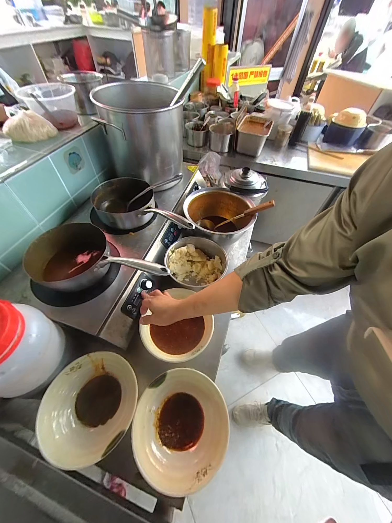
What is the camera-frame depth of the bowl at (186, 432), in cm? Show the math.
Opposite edges: (181, 367), (181, 497)
Physical size across the view: about 30.5 cm
Size in pixels = 497 - 367 = 130 px
Focal length: about 190 px
Depth = focal length * physical size / size in pixels = 190 * 30.5 / 130 = 44.6 cm
